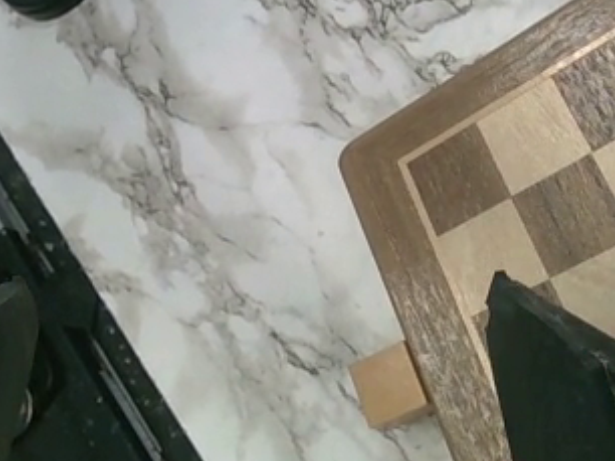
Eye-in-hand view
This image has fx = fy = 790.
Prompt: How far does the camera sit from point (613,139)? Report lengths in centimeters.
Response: The depth is 25cm.

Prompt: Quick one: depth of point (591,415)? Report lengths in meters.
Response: Looks like 0.10m.

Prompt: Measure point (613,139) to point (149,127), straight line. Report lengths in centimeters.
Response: Around 24cm.

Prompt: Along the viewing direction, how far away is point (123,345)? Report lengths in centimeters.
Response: About 40cm from the camera.

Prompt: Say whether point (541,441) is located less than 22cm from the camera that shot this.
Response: yes

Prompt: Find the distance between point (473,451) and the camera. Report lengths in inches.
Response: Roughly 10in from the viewpoint.

